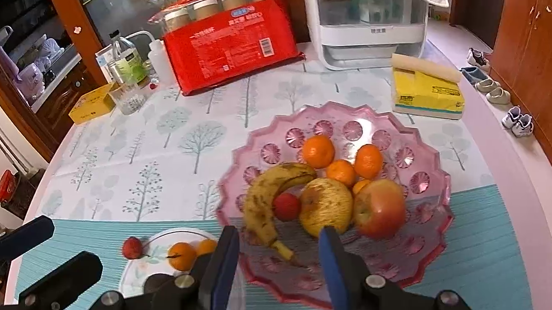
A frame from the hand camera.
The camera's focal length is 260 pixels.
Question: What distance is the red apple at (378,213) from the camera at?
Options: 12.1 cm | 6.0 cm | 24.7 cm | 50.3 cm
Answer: 24.7 cm

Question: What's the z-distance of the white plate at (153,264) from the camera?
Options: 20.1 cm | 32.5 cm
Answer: 32.5 cm

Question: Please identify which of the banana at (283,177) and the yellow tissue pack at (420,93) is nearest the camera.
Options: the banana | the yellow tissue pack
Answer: the banana

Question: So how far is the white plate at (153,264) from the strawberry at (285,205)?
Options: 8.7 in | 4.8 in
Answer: 8.7 in

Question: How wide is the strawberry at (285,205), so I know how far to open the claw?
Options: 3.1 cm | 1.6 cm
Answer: 3.1 cm

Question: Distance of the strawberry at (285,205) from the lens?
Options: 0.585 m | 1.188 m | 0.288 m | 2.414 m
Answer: 0.288 m

